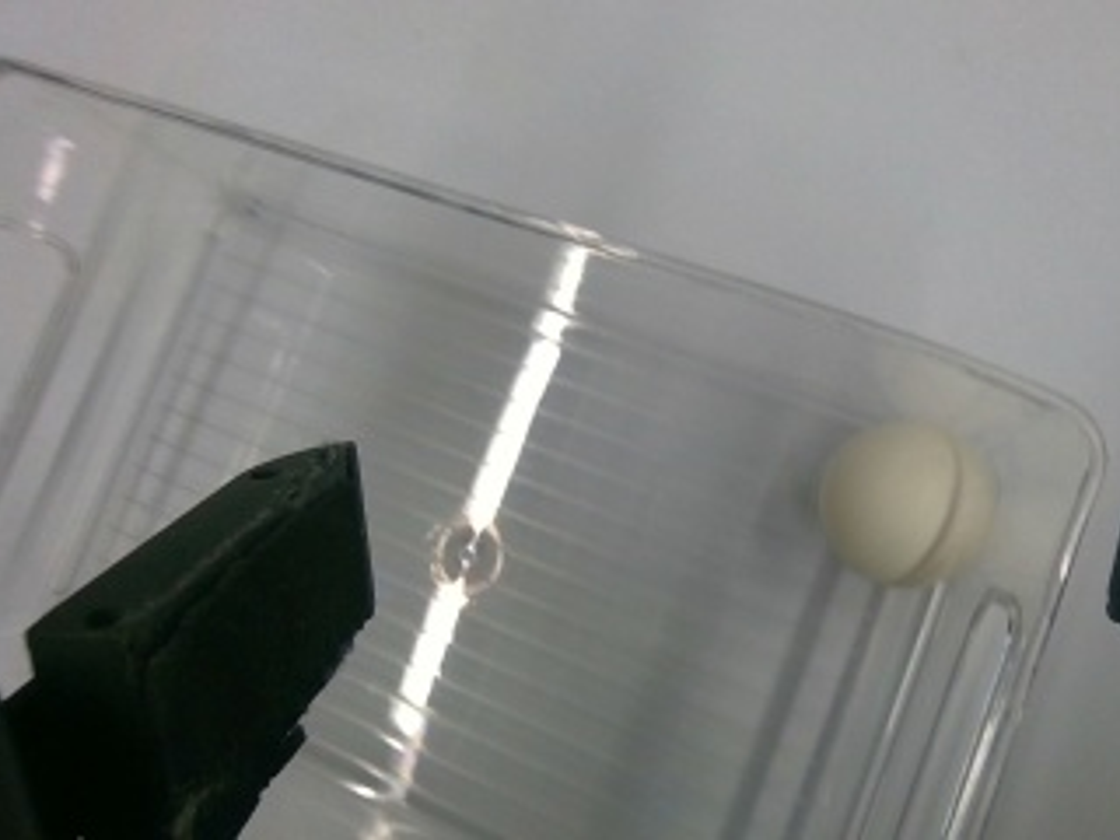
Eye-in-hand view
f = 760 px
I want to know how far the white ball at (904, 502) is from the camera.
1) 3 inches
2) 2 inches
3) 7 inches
3) 7 inches

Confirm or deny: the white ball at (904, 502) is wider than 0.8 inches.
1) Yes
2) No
1) Yes

